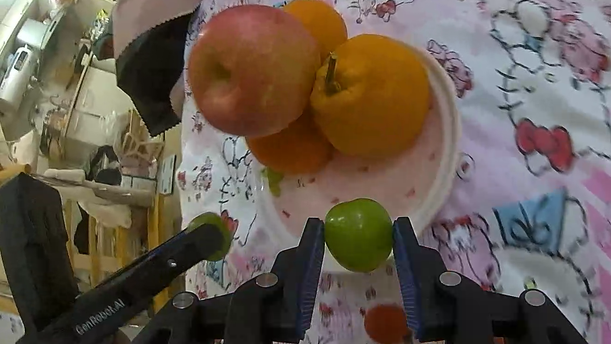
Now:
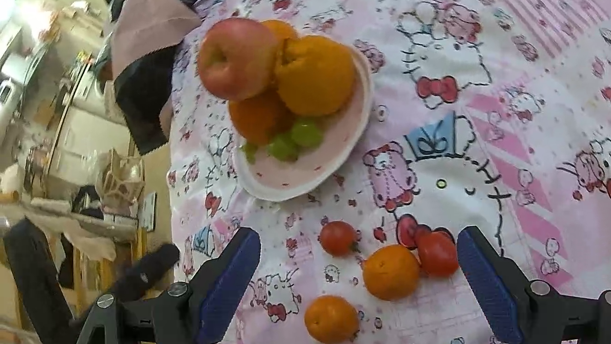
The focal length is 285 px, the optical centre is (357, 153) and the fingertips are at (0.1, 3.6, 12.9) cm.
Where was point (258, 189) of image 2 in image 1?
[283, 237]
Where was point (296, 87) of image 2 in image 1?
[343, 121]
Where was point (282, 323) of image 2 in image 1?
out of view
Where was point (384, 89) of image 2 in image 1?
[470, 128]
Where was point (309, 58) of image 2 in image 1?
[364, 85]
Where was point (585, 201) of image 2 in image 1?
out of view
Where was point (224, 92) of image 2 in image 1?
[229, 129]
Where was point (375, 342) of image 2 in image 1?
out of view
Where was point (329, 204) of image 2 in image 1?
[378, 274]
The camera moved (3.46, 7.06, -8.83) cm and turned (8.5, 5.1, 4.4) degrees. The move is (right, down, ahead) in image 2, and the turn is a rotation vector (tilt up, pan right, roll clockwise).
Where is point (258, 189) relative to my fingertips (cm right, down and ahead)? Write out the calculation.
Match in image 1: (283, 237)
Lens distortion: small
With the camera's turn undone = (283, 237) rotated by (-8.5, -5.1, -4.4) degrees = (259, 296)
Parallax in y = 296 - 189 = 107 px
Pixels from centre = 296 - 153 = 143 px
Depth = (focal length · move down - pixels from centre · move ahead) / parallax = (285 · 7.06 - 143 · (-8.83)) / 107 = (2012.1 - (-1262.69)) / 107 = 3274.79 / 107 = 30.6 cm
Right of the camera ≈ -11.2 cm
Down from the camera ≈ 4.0 cm
From the fingertips = (right, down, depth) - fingertips = (-11.2, 4.0, 30.6) - (0.1, 3.6, 12.9) = (-11.3, 0.4, 17.7) cm
Between the fingers? no
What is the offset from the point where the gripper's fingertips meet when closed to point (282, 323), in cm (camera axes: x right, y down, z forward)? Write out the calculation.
Match in image 1: out of view, so can't triangulate
Estimated depth ≈ 24.8 cm
Right of the camera ≈ -7.8 cm
Down from the camera ≈ 17.4 cm
From the fingertips = (right, down, depth) - fingertips = (-7.8, 17.4, 24.8) - (0.1, 3.6, 12.9) = (-7.9, 13.8, 11.9) cm
Between the fingers? no
